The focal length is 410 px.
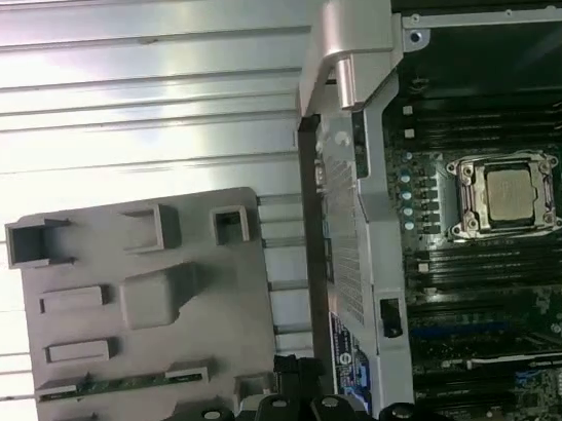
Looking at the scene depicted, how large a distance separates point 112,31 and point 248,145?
0.167 metres

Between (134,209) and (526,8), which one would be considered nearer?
(526,8)

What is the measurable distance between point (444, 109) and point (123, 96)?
0.293 metres

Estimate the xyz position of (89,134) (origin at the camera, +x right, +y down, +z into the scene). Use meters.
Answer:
(-0.177, -0.071, 0.373)

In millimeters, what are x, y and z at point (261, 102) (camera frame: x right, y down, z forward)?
(-18, -101, 381)

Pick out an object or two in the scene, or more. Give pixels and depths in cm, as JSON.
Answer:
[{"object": "grey tray", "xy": [233, 307], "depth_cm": 36.2}]

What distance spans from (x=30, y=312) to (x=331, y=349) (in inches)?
10.58

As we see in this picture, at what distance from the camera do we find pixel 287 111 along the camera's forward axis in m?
0.382

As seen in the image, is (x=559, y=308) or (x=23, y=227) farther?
(x=559, y=308)

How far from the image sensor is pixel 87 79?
1.231 ft

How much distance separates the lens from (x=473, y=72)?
318mm

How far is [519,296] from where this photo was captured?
0.362 metres

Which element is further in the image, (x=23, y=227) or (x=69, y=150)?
(x=69, y=150)

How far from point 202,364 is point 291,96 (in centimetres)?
25.4

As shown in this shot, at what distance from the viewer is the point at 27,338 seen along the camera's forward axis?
358 mm

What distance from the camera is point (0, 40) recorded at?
37.4 cm

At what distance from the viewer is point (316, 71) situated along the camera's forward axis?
24.0 centimetres

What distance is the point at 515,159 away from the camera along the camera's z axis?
1.195 feet
